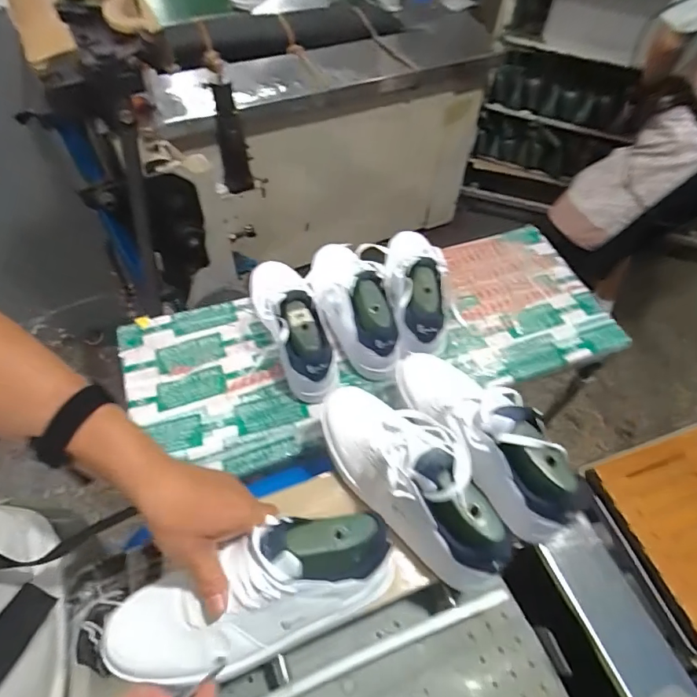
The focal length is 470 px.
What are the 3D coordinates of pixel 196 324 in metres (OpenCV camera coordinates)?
(-0.262, -0.041, 0.818)

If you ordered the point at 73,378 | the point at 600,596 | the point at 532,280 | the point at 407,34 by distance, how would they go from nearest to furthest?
the point at 73,378 < the point at 600,596 < the point at 532,280 < the point at 407,34

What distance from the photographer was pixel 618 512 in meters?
0.730

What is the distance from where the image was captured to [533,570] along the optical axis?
560 millimetres

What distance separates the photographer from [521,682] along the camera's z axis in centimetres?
53.8

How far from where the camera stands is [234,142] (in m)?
0.980

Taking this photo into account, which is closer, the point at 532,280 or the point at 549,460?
the point at 549,460

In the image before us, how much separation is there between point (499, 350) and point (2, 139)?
1.196m

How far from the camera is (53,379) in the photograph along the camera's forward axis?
378 millimetres

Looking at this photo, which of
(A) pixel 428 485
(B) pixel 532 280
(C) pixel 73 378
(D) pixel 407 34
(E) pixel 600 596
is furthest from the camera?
(D) pixel 407 34

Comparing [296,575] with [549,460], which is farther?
[549,460]

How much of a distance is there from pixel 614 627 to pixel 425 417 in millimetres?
314

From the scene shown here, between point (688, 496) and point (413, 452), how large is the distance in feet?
1.801

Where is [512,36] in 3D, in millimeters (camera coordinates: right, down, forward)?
(518, -983, 1463)

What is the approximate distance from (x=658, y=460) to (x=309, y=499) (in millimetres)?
598

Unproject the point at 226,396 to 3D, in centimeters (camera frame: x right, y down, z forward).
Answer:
(-19.0, 7.5, 73.7)

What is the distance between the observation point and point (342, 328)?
2.528 feet

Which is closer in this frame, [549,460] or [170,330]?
[549,460]

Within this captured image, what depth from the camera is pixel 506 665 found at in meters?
0.546

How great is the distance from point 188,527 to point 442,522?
0.809 feet

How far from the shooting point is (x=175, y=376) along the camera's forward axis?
759 millimetres

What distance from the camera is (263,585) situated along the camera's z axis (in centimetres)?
41.8

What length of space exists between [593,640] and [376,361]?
1.431ft
